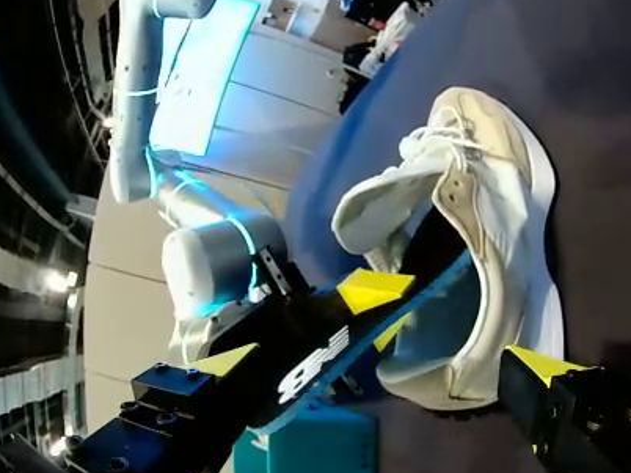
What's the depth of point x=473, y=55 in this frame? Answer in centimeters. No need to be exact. 33 cm
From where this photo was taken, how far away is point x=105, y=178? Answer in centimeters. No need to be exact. 194 cm
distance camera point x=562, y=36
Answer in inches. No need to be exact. 8 in
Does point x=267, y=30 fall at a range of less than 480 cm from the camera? yes
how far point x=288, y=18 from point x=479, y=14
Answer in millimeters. 3104 mm
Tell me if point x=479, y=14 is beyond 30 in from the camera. no
